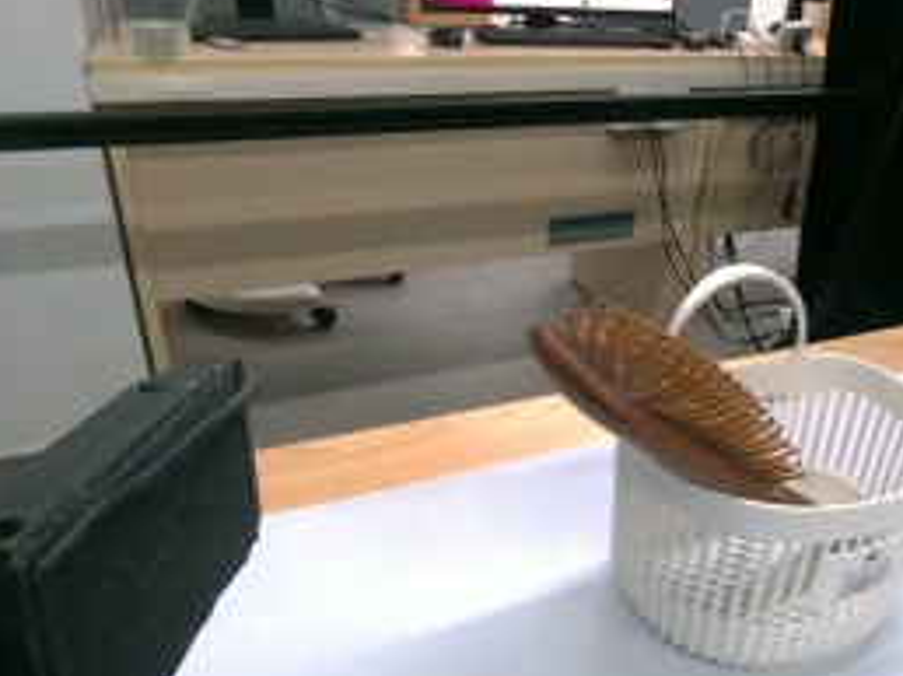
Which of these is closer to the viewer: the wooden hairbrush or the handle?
the wooden hairbrush
